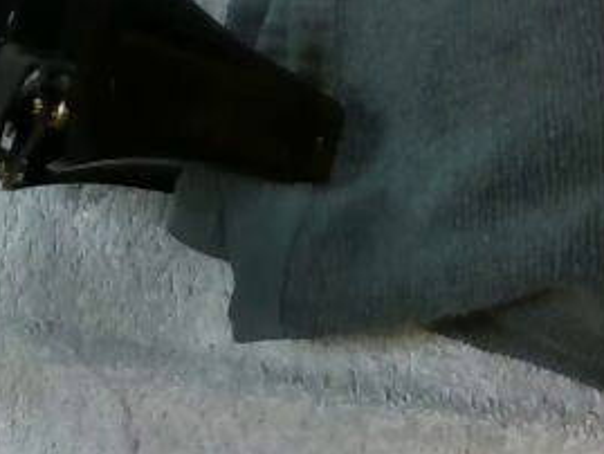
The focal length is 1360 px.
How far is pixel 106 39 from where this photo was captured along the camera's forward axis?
31.0 cm

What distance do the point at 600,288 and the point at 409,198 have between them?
0.170ft

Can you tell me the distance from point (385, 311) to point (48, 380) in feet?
0.407

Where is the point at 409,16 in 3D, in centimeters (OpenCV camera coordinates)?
(2.8, -5.5, 36.0)

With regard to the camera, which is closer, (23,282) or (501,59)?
(501,59)

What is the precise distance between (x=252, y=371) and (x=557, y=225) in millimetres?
108

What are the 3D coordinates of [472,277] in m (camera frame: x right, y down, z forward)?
(0.041, 0.012, 0.335)

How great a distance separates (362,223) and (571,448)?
78mm

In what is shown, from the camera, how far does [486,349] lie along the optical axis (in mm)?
364

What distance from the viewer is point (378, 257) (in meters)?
0.350

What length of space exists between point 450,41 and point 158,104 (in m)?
0.077

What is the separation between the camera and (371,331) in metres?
0.382

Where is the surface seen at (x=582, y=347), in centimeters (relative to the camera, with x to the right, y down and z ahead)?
(6.9, 3.0, 34.3)

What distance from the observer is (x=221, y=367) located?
398 mm

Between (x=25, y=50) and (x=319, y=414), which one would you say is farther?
(x=319, y=414)

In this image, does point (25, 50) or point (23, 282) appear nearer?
point (25, 50)

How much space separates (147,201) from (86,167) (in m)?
0.051

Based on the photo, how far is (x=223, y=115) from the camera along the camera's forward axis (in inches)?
13.48

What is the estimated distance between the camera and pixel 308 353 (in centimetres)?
38.9

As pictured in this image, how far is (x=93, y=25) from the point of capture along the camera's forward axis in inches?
12.06

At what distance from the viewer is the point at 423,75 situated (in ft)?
1.159
